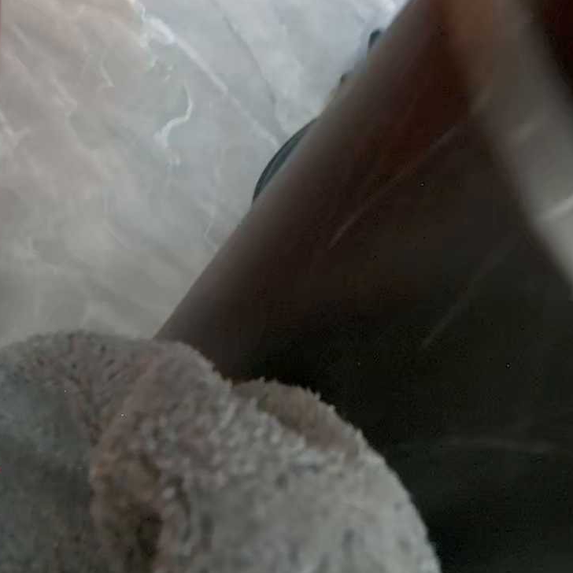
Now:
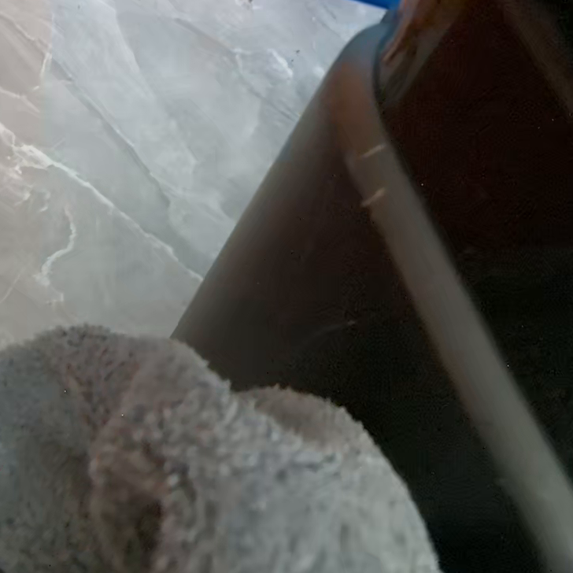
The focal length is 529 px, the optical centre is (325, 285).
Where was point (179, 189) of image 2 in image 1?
[286, 90]
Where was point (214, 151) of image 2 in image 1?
[318, 62]
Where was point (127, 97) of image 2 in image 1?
out of view
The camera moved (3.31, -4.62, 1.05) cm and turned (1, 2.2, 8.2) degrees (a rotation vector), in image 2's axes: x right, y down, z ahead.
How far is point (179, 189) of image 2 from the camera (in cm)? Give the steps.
In image 1: (286, 90)
Lens distortion: small, but non-square pixels can throw off triangulation
Depth by eye: about 30.3 cm
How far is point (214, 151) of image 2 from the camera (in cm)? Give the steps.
In image 1: (318, 62)
Lens distortion: small, but non-square pixels can throw off triangulation
Depth by eye: about 32.8 cm
